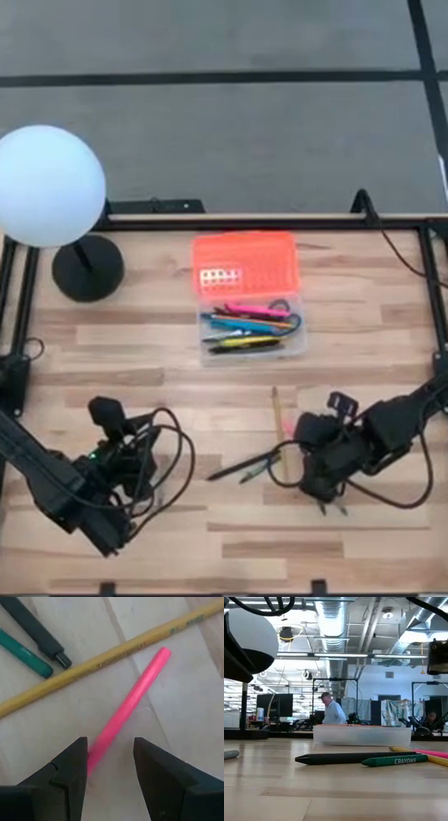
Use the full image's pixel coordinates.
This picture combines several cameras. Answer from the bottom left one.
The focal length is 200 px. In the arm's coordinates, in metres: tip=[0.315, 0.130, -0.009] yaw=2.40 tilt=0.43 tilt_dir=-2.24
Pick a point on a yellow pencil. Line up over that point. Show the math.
Yellow pencil: at (97, 662)
Where the gripper would land: (111, 744)
Error right in the picture ~ -0.008 m
Error up in the picture ~ 0.046 m
Picture right, in the arm's axes = (cos(yaw), sin(yaw)) = (cos(2.40), sin(2.40)) = (-0.737, 0.675)
Picture up, in the arm's axes = (-sin(yaw), cos(yaw)) = (-0.675, -0.737)
Move = error right * picture right + error up * picture up = -0.008 * (-0.737, 0.675) + 0.046 * (-0.675, -0.737) = (-0.025, -0.039) m
New position = tip + move = (0.315, 0.130) + (-0.025, -0.039) = (0.290, 0.091) m
Distance to move = sqrt((-0.025)**2 + (-0.039)**2) = 0.046 m
Lined up before the move (within 0.02 m)? 0.046 >= 0.02, so no
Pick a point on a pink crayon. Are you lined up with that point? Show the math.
Pink crayon: at (132, 709)
Where the gripper would land: (111, 744)
Error right in the picture ~ 0.011 m
Error up in the picture ~ 0.020 m
Picture right, in the arm's axes = (cos(yaw), sin(yaw)) = (cos(2.40), sin(2.40)) = (-0.737, 0.675)
Picture up, in the arm's axes = (-sin(yaw), cos(yaw)) = (-0.675, -0.737)
Move = error right * picture right + error up * picture up = 0.011 * (-0.737, 0.675) + 0.020 * (-0.675, -0.737) = (-0.022, -0.007) m
New position = tip + move = (0.315, 0.130) + (-0.022, -0.007) = (0.293, 0.123) m
Distance to move = sqrt((-0.022)**2 + (-0.007)**2) = 0.023 m
Lined up (within 0.02 m)? 0.023 >= 0.02, so no
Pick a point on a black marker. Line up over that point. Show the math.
Black marker: at (32, 631)
Where the gripper would land: (111, 744)
Error right in the picture ~ -0.045 m
Error up in the picture ~ 0.064 m
Picture right, in the arm's axes = (cos(yaw), sin(yaw)) = (cos(2.40), sin(2.40)) = (-0.737, 0.675)
Picture up, in the arm's axes = (-sin(yaw), cos(yaw)) = (-0.675, -0.737)
Move = error right * picture right + error up * picture up = -0.045 * (-0.737, 0.675) + 0.064 * (-0.675, -0.737) = (-0.010, -0.078) m
New position = tip + move = (0.315, 0.130) + (-0.010, -0.078) = (0.305, 0.052) m
Distance to move = sqrt((-0.010)**2 + (-0.078)**2) = 0.079 m
Lined up before the move (within 0.02 m)? 0.079 >= 0.02, so no
